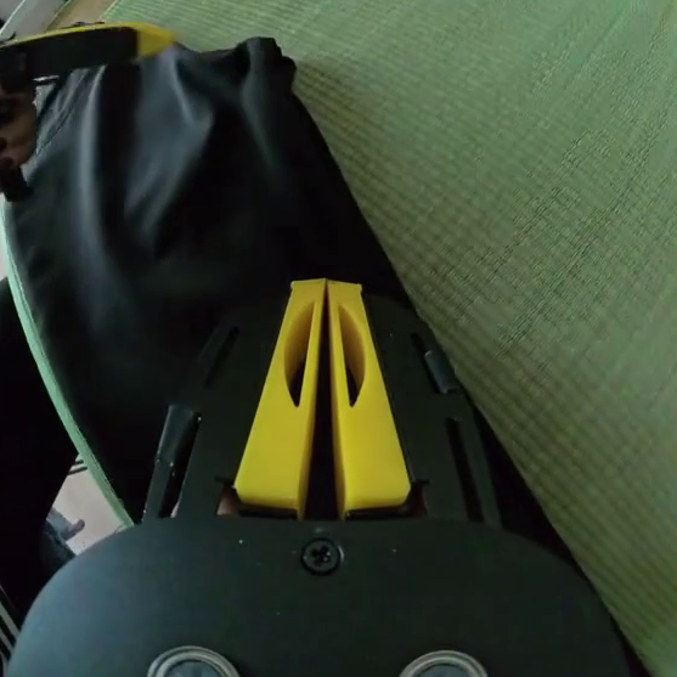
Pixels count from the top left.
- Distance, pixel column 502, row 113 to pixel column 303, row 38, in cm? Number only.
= 15.7
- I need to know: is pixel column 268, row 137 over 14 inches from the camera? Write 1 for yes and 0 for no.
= 0
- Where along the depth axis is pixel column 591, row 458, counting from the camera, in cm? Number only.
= 14.4
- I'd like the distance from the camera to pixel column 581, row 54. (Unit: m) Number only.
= 0.136
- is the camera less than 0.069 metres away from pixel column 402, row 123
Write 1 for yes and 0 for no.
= 0
